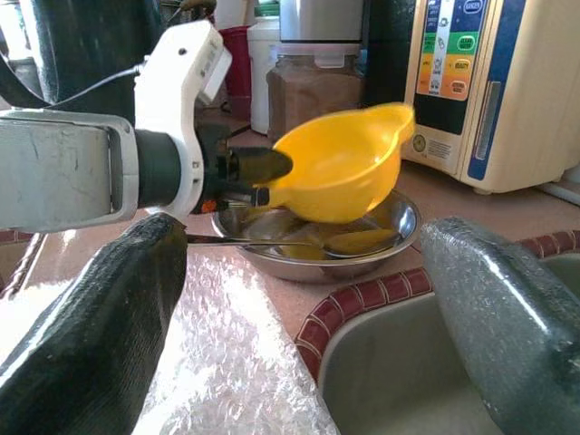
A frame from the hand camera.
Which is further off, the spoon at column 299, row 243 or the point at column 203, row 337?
The spoon at column 299, row 243.

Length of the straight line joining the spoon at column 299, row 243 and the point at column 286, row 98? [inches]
About 10.4 inches.

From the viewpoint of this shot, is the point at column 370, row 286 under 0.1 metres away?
No.

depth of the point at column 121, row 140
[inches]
About 7.1 inches.

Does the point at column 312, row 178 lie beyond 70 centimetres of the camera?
No.

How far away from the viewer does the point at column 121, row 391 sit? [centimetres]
About 6.0 centimetres.

